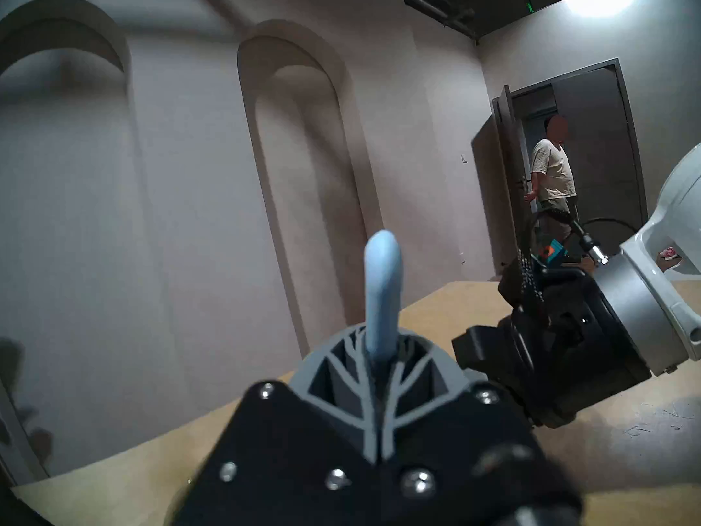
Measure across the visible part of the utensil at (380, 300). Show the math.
Real span: about 1.0 cm
Edges: (365, 301), (400, 300)
Span in pixels = sqrt((400 - 365)^2 + (301 - 300)^2) = 35 px
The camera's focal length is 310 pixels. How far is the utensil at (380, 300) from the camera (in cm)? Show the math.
Distance from the camera = focal length * real span / span in pixels = 310 * 1.0 / 35 = 8.9 cm
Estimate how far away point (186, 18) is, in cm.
127.4
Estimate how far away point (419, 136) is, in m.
2.48
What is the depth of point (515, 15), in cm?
365.6
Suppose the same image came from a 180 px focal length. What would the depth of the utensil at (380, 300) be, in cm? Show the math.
Distance from the camera = focal length * real span / span in pixels = 180 * 1.0 / 35 = 5.1 cm
